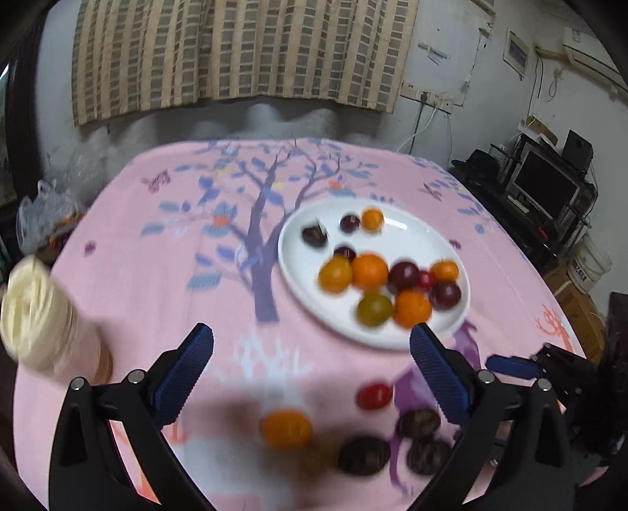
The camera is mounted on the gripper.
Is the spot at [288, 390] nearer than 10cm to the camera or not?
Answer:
no
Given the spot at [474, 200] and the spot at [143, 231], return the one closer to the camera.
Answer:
spot at [143, 231]
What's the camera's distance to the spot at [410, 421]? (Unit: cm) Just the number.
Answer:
16
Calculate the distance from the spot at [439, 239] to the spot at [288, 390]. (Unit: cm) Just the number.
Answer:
30
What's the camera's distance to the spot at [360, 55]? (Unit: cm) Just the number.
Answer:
65
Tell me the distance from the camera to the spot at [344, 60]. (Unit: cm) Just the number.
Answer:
68
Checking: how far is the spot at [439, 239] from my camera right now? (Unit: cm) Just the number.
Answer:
34
